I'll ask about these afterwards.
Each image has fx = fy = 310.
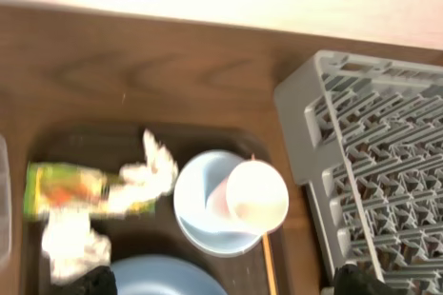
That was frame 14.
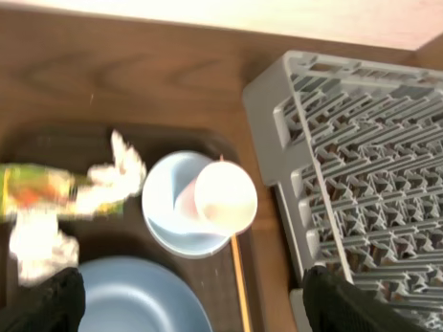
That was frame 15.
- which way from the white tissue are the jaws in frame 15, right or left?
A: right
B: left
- A
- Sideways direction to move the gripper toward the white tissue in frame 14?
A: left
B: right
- A
